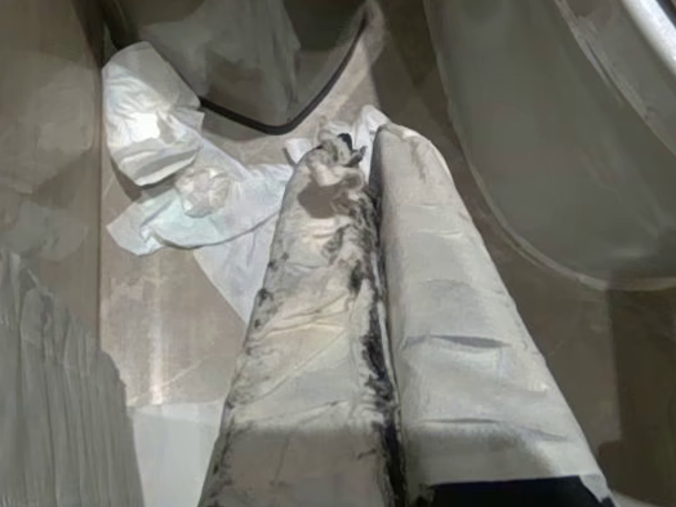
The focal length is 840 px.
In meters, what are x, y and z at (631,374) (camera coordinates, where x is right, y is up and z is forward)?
(0.245, -0.101, 0.726)

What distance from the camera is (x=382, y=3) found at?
82.6 cm

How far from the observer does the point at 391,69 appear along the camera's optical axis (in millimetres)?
798

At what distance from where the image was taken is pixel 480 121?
2.306 ft

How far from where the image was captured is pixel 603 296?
2.449ft

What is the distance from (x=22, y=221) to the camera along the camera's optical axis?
0.526 meters

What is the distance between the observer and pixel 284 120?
735 mm

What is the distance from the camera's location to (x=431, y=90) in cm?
79.1

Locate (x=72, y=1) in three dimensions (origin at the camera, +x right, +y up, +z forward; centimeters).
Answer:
(-21.4, 20.2, 64.5)

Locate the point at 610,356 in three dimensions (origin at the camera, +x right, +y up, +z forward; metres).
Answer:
(0.229, -0.087, 0.731)

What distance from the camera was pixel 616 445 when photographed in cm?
70.7

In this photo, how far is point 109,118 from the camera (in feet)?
2.143
